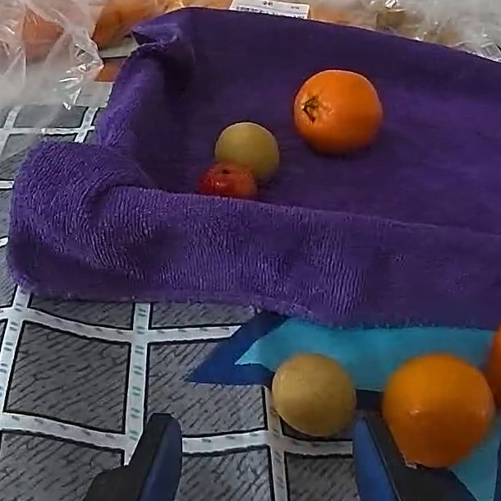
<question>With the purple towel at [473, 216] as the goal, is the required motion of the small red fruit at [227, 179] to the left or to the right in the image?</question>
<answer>right</answer>
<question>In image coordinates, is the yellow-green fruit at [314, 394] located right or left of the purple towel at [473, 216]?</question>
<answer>left</answer>
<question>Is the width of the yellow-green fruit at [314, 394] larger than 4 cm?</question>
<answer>nope</answer>
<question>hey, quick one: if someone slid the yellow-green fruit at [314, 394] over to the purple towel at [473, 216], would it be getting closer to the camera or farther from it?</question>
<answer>farther</answer>
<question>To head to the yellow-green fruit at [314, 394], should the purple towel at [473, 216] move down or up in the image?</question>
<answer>down</answer>
